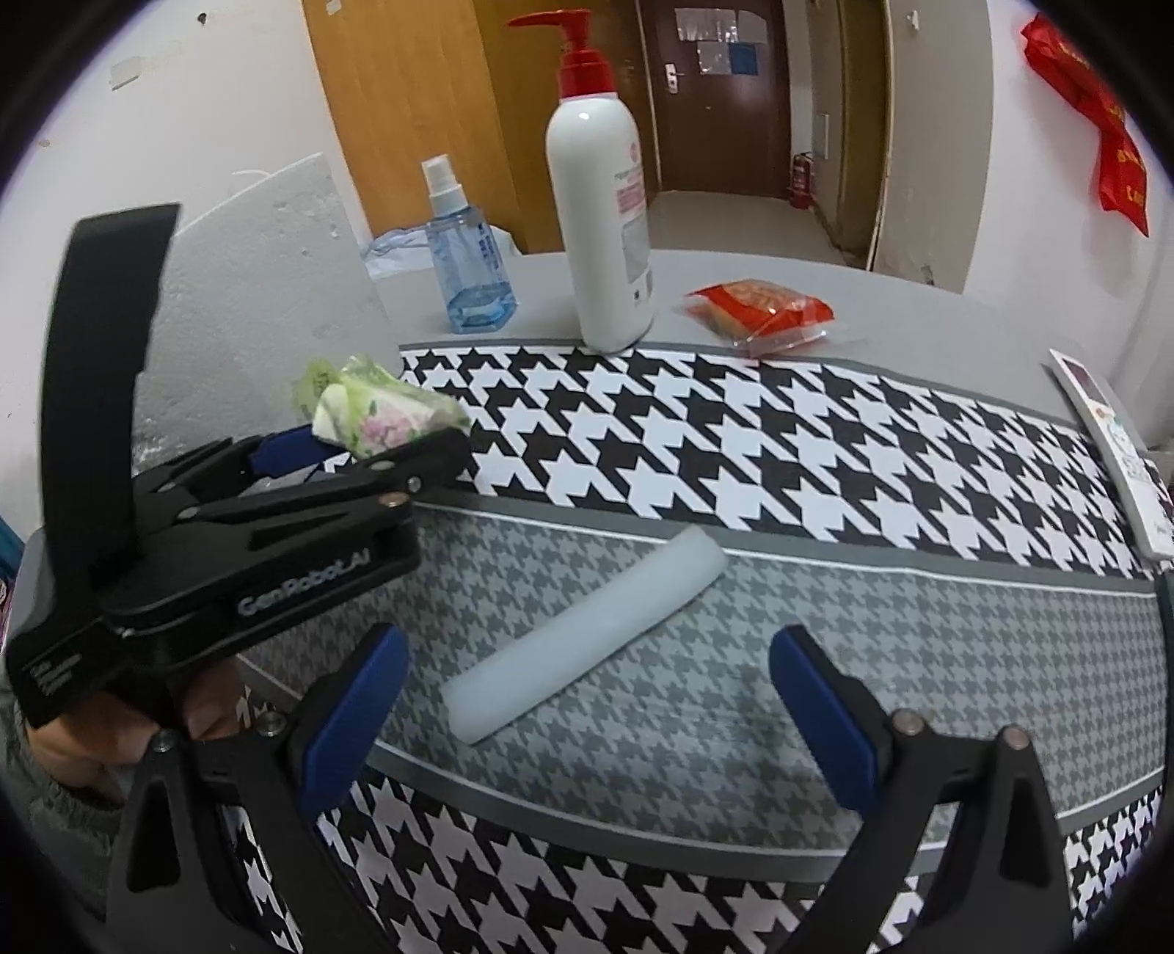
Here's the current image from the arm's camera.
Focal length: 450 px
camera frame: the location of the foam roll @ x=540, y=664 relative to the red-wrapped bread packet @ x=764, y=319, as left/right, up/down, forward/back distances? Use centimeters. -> 11.3 centimeters left; 15.3 centimeters down; 8.7 centimeters back
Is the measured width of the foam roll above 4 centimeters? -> no
